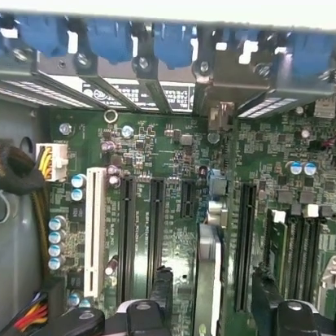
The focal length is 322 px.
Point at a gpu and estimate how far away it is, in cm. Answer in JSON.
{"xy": [207, 264], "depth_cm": 15.2}
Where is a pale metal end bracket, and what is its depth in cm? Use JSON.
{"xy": [219, 117], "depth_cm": 15.9}
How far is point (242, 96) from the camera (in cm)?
12.6
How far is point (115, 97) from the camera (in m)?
0.161
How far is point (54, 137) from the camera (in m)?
0.215
